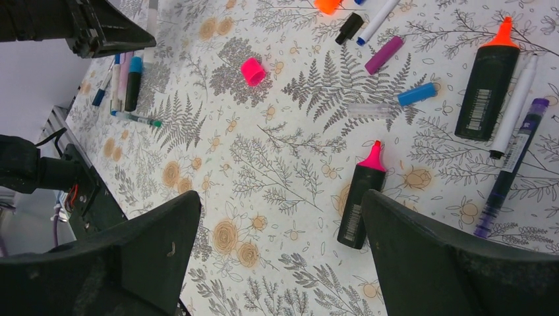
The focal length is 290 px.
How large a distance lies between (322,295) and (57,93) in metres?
0.864

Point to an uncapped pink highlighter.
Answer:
(358, 198)

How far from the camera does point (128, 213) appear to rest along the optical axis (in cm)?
47.3

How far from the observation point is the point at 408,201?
0.246 meters

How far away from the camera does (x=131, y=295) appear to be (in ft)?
0.270

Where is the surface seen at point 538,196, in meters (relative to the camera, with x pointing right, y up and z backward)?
(0.182, -0.025, -0.201)

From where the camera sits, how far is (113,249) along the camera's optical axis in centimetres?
7.5

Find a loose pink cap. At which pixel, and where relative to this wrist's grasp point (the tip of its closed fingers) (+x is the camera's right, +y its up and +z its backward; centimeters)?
[252, 71], offset (-3.7, 13.2, -21.2)

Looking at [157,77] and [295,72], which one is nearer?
[295,72]

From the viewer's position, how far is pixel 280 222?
0.311 metres

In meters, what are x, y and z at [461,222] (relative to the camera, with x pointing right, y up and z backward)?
(0.141, -0.048, -0.222)

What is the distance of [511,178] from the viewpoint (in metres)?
0.205

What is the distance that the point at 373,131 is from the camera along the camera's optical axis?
276 millimetres

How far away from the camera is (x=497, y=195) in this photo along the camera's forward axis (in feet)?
0.679

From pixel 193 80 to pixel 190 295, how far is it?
12.30 inches

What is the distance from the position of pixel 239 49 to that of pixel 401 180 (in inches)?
11.25

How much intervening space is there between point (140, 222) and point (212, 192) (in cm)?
28.2

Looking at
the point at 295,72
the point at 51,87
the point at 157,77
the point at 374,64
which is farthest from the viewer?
the point at 51,87

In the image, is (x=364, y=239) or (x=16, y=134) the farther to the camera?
(x=16, y=134)

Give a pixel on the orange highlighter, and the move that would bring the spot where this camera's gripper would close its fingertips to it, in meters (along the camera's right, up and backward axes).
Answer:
[487, 85], offset (0.160, 0.077, -0.070)
